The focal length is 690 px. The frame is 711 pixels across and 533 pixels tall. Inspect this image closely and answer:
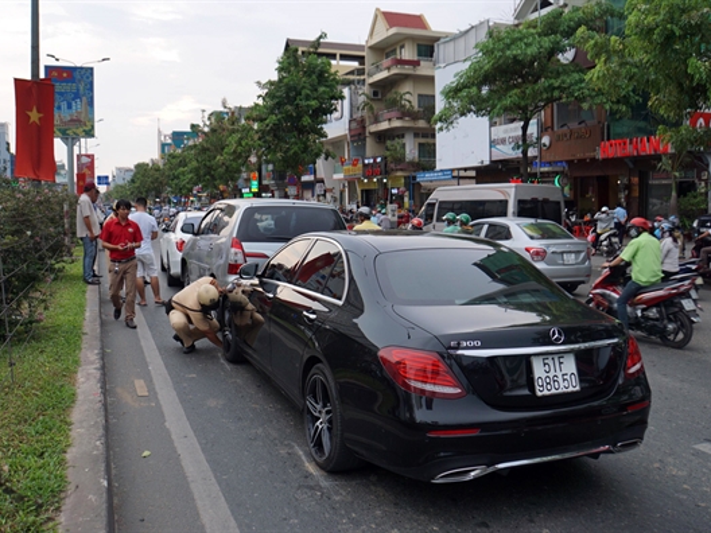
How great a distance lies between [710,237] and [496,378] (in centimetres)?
1318

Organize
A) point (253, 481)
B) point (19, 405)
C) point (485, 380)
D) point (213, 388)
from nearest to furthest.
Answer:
point (485, 380) < point (253, 481) < point (19, 405) < point (213, 388)

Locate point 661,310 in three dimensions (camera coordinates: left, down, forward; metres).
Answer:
(-3.75, 0.54, 8.55)

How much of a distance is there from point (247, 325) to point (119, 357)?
83.8 inches

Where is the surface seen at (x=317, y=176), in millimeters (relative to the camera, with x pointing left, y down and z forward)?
(3366, -7847, 60604)

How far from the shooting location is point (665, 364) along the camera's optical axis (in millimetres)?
7713

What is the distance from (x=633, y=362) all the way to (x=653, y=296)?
478cm

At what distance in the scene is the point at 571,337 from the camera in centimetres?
384

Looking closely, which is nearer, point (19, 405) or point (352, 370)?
point (352, 370)

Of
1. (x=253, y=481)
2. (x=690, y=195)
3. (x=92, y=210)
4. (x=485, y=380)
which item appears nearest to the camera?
(x=485, y=380)

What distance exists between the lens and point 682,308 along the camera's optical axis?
843 centimetres

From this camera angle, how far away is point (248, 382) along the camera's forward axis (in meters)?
6.73

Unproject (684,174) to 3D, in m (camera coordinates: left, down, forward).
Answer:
(-12.08, -3.39, 25.65)

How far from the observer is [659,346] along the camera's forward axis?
28.5ft

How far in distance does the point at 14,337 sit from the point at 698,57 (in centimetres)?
1232

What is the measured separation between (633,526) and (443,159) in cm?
3475

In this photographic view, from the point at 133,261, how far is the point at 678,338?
23.7 feet

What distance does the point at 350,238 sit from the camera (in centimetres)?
509

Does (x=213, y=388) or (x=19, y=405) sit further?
(x=213, y=388)

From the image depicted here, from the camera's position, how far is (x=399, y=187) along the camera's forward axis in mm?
45373

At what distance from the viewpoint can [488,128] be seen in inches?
1329

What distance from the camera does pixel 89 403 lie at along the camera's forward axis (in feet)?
18.1

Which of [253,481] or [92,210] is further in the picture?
[92,210]
